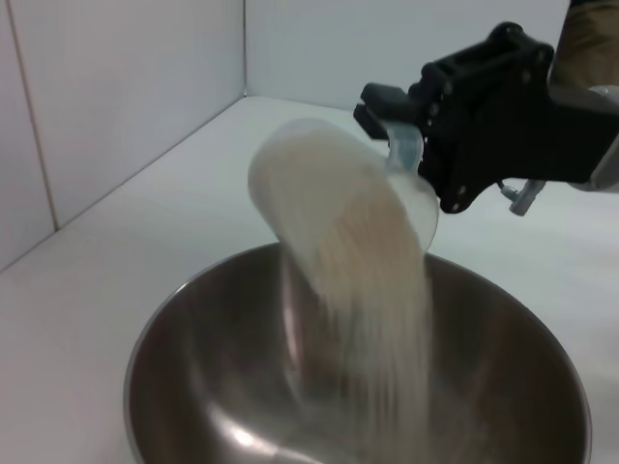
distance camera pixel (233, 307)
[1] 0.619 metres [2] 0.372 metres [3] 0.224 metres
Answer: 2
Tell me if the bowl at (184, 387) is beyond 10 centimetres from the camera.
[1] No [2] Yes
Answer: 2
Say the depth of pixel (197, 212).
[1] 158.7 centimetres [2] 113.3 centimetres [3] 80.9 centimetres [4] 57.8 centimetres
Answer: 4
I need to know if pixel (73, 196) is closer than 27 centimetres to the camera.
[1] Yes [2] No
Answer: 2
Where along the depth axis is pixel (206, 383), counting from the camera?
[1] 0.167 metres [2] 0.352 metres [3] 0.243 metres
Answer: 2
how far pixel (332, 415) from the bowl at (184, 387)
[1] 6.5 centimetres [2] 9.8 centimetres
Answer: 2
